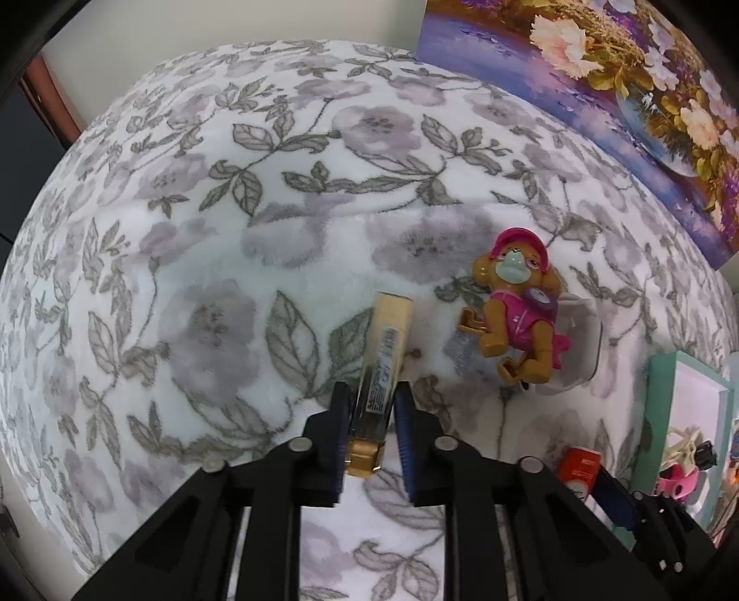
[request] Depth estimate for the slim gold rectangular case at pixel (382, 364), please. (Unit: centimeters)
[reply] approximately 11.9cm
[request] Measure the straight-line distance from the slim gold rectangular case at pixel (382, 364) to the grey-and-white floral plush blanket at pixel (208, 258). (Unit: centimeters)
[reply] approximately 11.2cm
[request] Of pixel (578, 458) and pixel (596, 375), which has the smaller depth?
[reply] pixel (578, 458)
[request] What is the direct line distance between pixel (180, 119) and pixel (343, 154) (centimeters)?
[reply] approximately 19.5cm
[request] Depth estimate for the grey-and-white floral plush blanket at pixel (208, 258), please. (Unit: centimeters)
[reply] approximately 14.0cm
